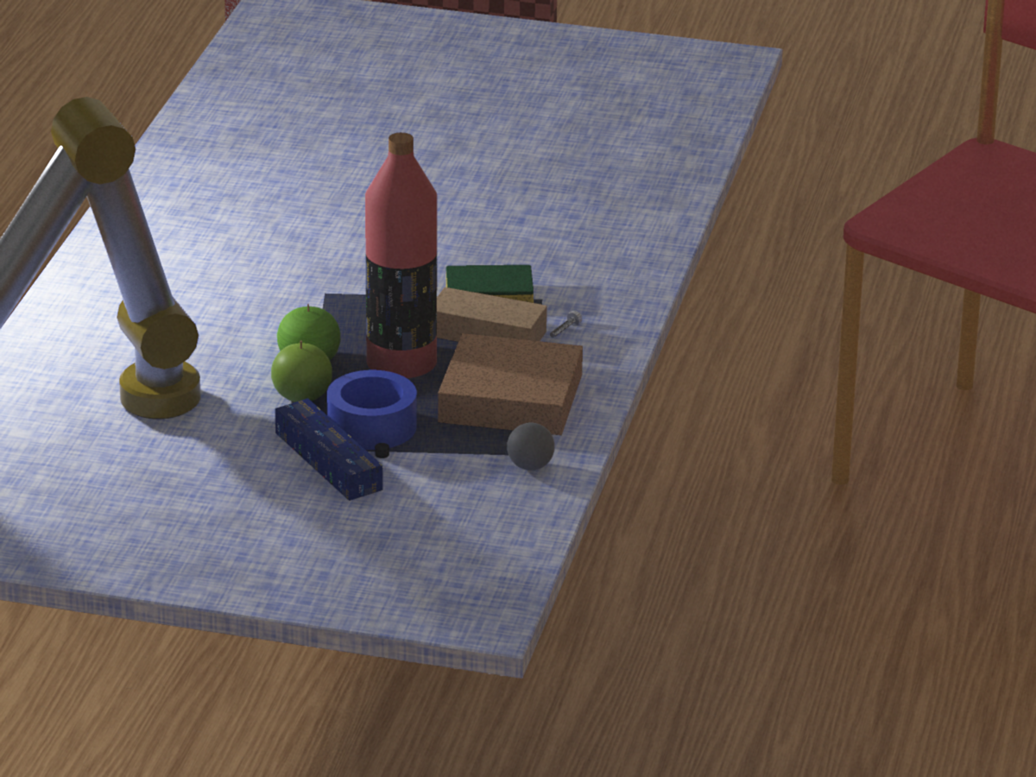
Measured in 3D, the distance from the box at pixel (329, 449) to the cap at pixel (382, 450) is 0.08 m.
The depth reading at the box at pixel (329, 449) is 4.50 m.
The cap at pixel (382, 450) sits 4.55 m from the camera.
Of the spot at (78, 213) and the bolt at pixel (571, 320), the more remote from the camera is the spot at (78, 213).
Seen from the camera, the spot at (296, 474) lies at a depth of 4.52 m.
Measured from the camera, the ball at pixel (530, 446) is 4.50 m away.
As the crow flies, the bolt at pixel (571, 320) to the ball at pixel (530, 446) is 0.36 m.
